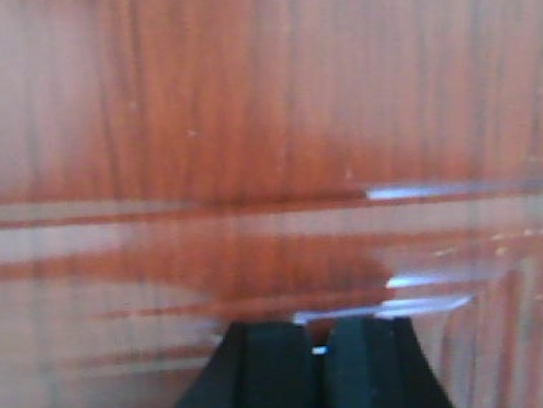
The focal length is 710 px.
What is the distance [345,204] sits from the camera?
4.48 inches

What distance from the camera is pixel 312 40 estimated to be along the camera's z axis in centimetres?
10.6

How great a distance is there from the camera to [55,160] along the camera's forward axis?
0.109m

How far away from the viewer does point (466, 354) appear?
0.414ft

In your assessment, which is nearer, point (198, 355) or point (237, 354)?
point (237, 354)

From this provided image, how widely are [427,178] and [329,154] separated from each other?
17 millimetres

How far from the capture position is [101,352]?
0.118 metres

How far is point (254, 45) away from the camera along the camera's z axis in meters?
0.106

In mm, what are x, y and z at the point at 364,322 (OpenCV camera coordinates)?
(14, 17, 104)

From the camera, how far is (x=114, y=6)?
10.3cm

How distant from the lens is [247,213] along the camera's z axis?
11.3 centimetres

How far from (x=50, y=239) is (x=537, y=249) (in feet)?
0.264

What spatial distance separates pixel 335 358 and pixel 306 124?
3.6 centimetres

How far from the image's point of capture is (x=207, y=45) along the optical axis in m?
0.106

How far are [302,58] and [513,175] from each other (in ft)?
0.133

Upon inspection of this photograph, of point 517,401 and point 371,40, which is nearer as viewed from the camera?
point 371,40

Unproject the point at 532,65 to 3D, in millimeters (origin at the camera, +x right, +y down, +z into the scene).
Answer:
(41, -22, 110)

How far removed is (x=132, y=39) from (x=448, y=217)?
57mm

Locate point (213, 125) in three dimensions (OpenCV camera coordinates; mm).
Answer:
(-9, -12, 109)

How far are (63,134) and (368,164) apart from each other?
1.84 inches

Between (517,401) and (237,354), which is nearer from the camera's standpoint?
(237,354)
